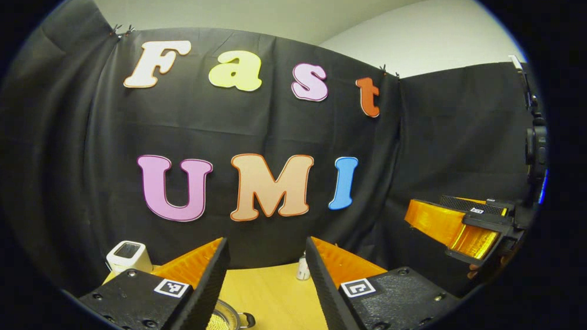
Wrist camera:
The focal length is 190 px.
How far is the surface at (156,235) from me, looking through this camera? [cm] 59.8cm
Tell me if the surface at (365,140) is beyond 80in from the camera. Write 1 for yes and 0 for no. 0
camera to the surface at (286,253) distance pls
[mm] 804mm
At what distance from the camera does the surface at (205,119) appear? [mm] 627mm
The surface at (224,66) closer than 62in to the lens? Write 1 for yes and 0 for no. 1
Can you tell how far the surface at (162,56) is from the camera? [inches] 21.2in
